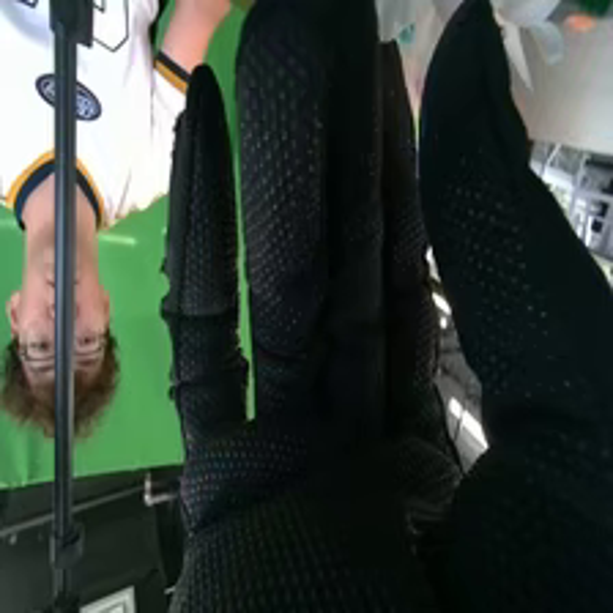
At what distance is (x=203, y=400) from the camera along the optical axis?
10.4 cm

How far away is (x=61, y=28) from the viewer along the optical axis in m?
0.314

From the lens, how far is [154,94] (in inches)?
26.57

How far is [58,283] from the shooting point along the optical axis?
0.355 metres

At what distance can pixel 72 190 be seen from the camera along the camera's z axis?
345mm

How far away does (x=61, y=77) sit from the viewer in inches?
12.58
